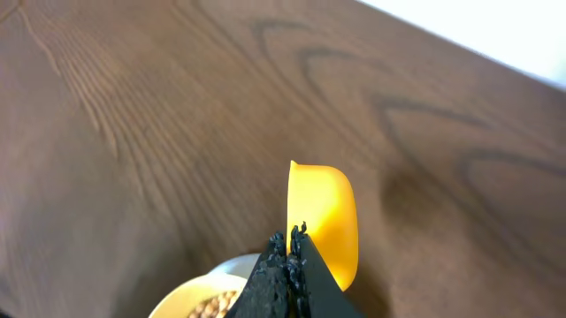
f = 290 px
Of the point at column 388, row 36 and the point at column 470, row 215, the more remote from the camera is the point at column 388, row 36.
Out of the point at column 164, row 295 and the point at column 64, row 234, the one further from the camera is the point at column 64, row 234.
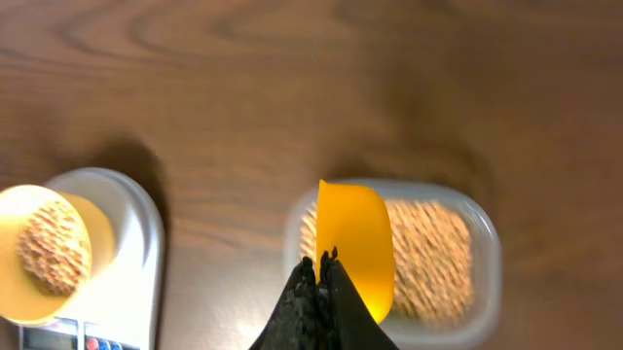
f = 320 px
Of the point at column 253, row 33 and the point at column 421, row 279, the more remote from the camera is the point at column 253, row 33.
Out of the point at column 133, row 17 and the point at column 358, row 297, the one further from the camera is the point at column 133, row 17.
